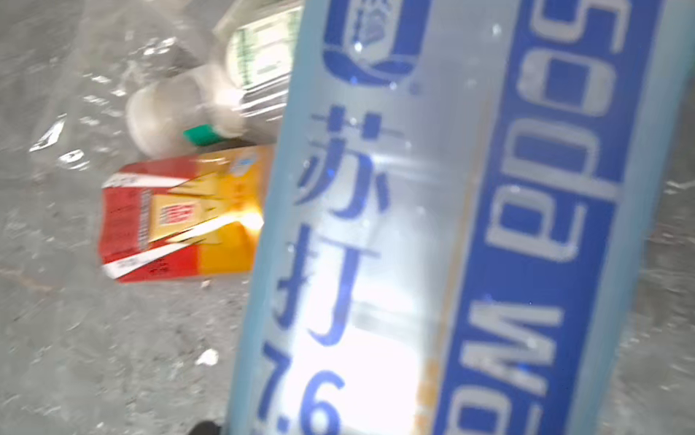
Measured from the camera, the surface at (531, 384) is 5.9 cm away.
The camera is separated from the surface at (20, 277) by 34.1 cm.
The surface at (140, 430) lies at roughly 28.9 cm from the camera.
